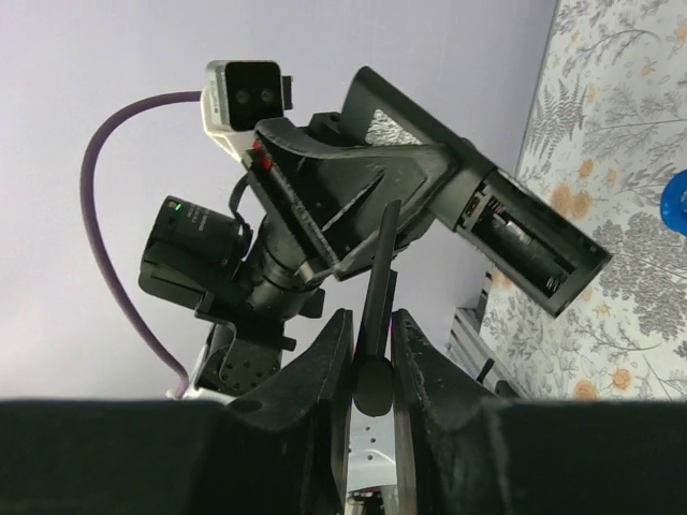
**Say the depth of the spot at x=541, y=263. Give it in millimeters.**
190mm

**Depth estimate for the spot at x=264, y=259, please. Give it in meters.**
0.310m

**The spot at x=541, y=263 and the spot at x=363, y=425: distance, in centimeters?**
36.0cm

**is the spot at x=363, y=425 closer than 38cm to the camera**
No

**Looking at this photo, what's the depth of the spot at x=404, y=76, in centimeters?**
67.8cm

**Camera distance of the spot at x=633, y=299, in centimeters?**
38.8cm

